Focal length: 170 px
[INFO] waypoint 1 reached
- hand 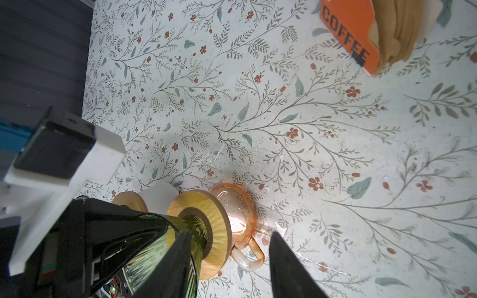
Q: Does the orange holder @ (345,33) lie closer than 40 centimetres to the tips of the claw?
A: yes
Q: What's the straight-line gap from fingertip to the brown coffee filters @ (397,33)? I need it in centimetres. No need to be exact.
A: It measures 24 centimetres.
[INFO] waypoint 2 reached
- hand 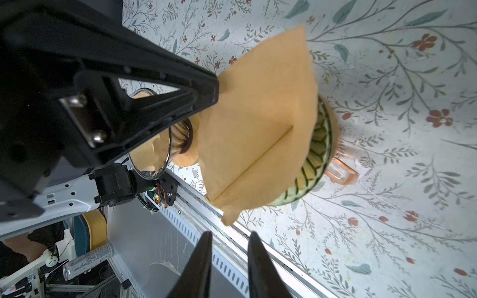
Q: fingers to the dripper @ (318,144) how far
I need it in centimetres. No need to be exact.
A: Estimated at 8 centimetres.
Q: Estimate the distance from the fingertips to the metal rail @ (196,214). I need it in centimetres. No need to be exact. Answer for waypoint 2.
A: It's 33 centimetres.
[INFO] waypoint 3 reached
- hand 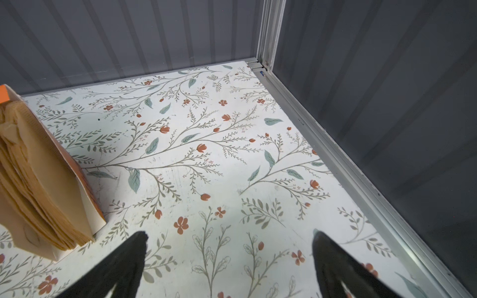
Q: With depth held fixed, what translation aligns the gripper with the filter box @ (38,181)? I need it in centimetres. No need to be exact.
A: 16 centimetres to the left and 0 centimetres up, then it's aligned.
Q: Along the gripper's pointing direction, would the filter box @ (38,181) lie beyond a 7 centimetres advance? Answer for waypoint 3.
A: no
